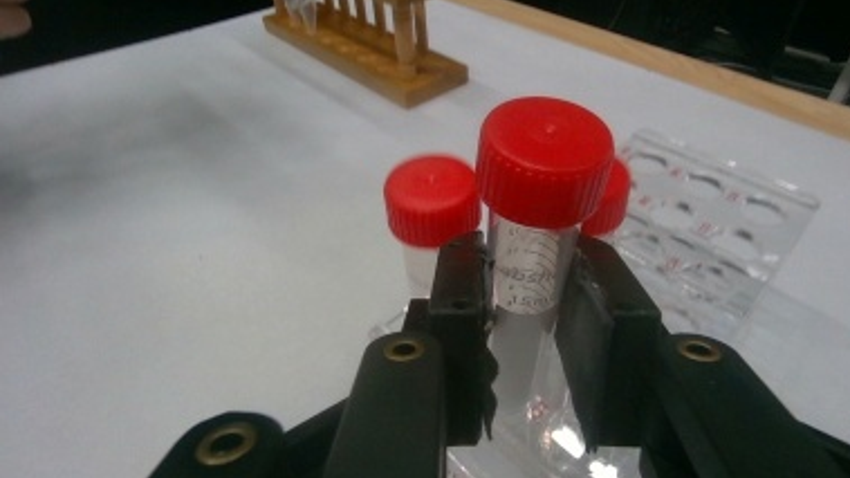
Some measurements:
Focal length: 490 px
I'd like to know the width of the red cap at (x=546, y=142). 16 mm
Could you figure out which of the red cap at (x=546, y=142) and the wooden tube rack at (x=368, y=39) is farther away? The wooden tube rack
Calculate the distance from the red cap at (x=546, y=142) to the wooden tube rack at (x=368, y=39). 444 mm
